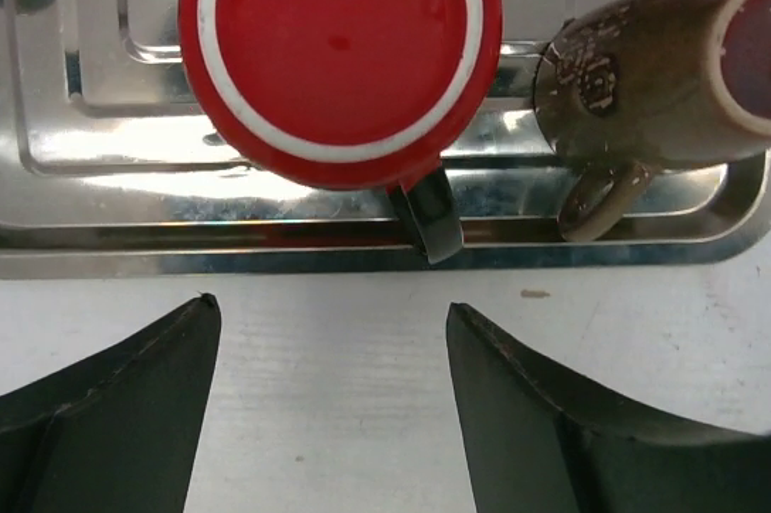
From the hand's current position, the brown mug near (681,75) is to the right.
The red mug near (340,23) lies roughly 73 mm from the fingertips.
Measured from the camera, the brown mug near (681,75) is 143 mm away.
